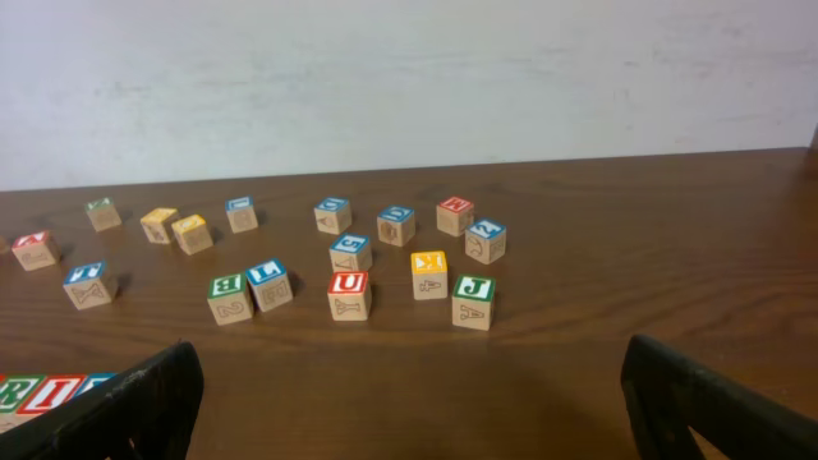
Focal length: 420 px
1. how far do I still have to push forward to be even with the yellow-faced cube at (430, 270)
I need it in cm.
23.5 cm
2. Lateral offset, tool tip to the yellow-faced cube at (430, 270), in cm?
right: 2.0 cm
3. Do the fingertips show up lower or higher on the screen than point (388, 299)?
lower
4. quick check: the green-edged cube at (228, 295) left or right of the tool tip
left
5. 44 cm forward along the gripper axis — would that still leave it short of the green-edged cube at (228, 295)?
no
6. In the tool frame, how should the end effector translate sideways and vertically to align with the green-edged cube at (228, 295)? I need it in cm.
left: 14.8 cm, down: 12.3 cm
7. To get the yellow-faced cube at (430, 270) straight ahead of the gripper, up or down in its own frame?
down
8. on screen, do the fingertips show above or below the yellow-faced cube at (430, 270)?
below
